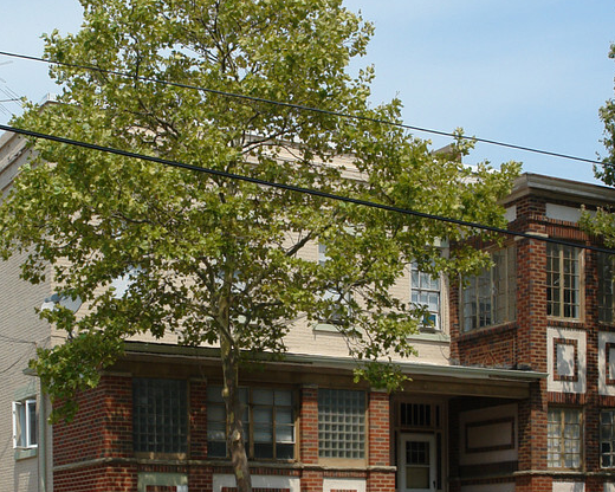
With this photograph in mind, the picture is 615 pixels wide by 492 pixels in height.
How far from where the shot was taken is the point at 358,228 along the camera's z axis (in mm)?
18302

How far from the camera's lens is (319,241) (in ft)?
57.4

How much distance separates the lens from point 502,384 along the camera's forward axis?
24964 millimetres

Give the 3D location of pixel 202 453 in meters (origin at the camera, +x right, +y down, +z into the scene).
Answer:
(-1.78, 3.53, 21.25)

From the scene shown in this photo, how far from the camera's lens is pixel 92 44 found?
1768 centimetres

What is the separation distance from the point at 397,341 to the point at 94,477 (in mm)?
5788

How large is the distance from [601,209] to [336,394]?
7.45 m

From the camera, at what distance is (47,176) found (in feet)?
54.3

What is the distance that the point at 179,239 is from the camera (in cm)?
1664

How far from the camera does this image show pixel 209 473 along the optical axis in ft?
69.7

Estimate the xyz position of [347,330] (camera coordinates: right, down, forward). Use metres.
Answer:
(0.59, 1.27, 18.84)

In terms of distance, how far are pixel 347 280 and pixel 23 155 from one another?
9.17 metres

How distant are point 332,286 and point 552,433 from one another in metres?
9.43

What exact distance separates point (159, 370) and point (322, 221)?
17.6ft

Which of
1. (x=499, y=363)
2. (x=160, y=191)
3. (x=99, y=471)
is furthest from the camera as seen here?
(x=499, y=363)

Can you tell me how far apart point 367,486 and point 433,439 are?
4.37 meters

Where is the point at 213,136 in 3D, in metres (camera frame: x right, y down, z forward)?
(-1.25, -1.44, 16.83)

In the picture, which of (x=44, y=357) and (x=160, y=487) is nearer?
(x=44, y=357)

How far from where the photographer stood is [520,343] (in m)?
25.5

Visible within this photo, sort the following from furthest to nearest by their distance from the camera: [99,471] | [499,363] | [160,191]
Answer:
1. [499,363]
2. [99,471]
3. [160,191]

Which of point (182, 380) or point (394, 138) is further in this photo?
point (182, 380)

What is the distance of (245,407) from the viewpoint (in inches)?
868
